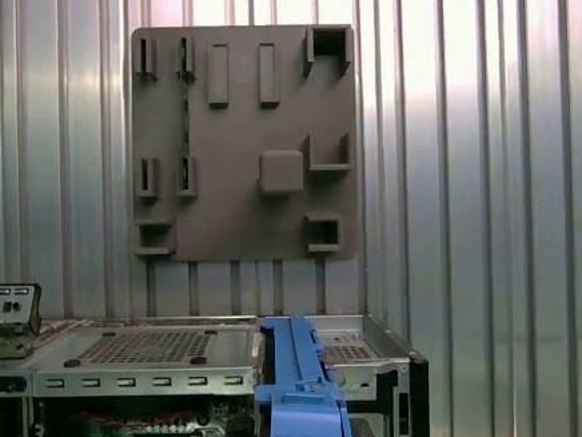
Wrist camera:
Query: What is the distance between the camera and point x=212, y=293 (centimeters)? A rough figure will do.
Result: 49 cm
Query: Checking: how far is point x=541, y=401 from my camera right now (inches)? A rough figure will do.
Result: 20 in
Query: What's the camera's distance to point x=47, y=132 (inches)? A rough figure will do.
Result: 19 in
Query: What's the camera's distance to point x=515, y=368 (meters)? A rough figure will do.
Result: 0.51 m
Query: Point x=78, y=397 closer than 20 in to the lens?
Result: yes
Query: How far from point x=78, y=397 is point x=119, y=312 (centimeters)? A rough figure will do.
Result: 16 cm
